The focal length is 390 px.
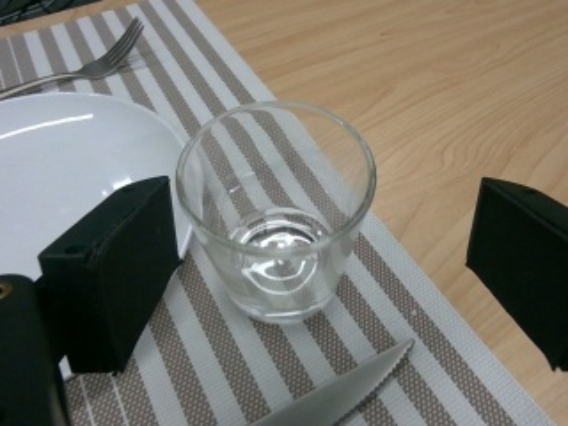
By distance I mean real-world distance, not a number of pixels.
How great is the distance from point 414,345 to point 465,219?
0.284 ft

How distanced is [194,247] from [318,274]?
98 millimetres

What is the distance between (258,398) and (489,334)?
11.8cm

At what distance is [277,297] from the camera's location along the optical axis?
15.4 centimetres

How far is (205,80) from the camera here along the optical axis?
0.998 ft

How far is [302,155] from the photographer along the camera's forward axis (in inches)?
6.98

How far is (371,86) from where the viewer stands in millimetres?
298

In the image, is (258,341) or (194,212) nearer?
(194,212)

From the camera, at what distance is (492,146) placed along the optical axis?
0.260 metres

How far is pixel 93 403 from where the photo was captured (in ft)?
0.580

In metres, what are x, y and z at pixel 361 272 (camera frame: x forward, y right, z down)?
(0.209, 0.042, 0.033)

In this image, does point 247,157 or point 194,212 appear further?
point 247,157

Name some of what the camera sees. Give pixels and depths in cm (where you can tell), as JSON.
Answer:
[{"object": "fork", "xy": [57, 75], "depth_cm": 30.2}, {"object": "white plate", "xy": [11, 178], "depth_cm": 24.7}, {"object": "striped placemat", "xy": [419, 347], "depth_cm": 18.6}, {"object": "knife", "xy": [341, 400], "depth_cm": 16.9}, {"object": "clear empty glass", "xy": [279, 213]}]

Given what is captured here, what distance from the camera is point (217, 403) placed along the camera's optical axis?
6.88 inches

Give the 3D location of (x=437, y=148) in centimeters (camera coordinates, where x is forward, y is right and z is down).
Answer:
(26.0, 10.6, -4.5)

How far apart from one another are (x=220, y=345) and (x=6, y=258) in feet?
0.432

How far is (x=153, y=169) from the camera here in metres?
0.245

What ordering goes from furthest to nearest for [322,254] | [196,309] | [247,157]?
[196,309] > [247,157] > [322,254]
